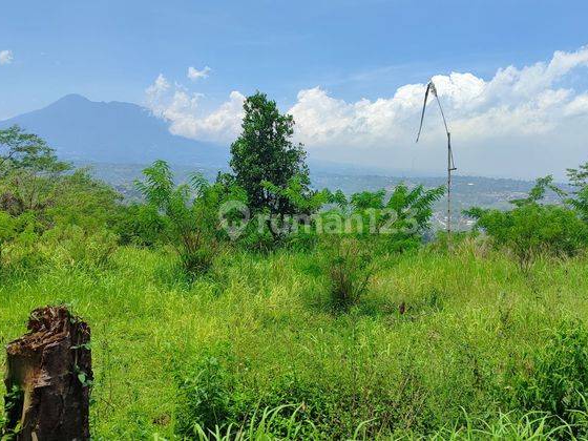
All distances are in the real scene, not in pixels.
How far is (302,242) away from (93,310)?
3.23 m

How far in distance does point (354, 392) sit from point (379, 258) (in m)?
3.13

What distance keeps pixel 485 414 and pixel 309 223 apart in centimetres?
459

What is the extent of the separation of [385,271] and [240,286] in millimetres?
2399

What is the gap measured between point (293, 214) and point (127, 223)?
3.54 metres

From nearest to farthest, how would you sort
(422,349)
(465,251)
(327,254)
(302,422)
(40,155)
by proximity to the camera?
(302,422) < (422,349) < (327,254) < (465,251) < (40,155)

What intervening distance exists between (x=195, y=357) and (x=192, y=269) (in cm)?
361

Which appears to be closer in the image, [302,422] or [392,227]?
[302,422]

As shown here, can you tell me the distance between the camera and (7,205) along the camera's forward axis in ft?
35.0

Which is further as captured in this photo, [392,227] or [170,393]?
[392,227]

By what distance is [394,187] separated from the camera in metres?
6.77

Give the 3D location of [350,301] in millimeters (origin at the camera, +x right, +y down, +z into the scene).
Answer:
(758, 1092, 5995)

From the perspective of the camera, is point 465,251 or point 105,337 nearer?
point 105,337

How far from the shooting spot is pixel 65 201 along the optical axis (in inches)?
405

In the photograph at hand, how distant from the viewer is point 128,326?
201 inches

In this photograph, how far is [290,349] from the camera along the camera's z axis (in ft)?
13.7

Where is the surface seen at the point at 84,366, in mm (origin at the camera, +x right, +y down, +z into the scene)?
(-1088, 764, 2405)

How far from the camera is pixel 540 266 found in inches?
299

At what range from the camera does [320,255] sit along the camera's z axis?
6133mm

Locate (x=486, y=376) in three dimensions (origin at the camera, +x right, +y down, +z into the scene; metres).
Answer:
(1.50, 1.21, 3.41)

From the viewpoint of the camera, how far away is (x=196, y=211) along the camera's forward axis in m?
7.03

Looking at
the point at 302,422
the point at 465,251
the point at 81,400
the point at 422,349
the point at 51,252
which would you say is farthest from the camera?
the point at 465,251

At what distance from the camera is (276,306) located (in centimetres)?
568
